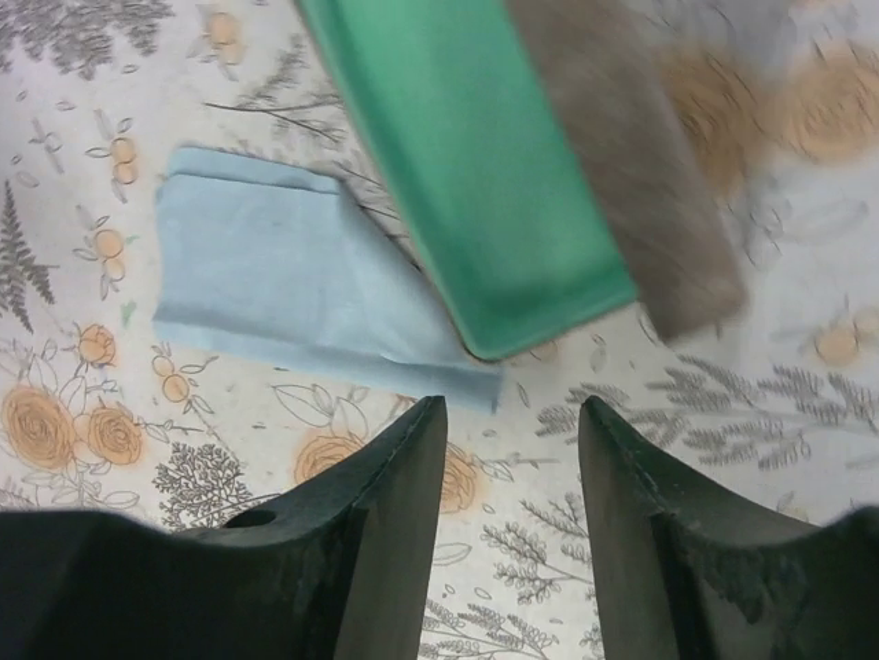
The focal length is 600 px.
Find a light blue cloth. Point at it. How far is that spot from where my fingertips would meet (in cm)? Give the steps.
Where the fingertips would meet: at (510, 410), depth ≈ 14.9 cm
Light blue cloth: at (295, 292), depth ≈ 21.4 cm
Ahead = object depth - fingertip depth = 21.4 - 14.9 = 6.5 cm
Right of the fingertips ≈ -7.8 cm
Down from the fingertips ≈ -3.4 cm
Distance = √(ahead² + right² + down²) = √(6.5² + (-7.8)² + (-3.4)²) = 10.7 cm
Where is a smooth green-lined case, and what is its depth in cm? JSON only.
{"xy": [425, 61], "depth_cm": 17.7}
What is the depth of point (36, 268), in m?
0.239
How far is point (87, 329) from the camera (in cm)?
24.0
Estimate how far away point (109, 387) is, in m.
0.245
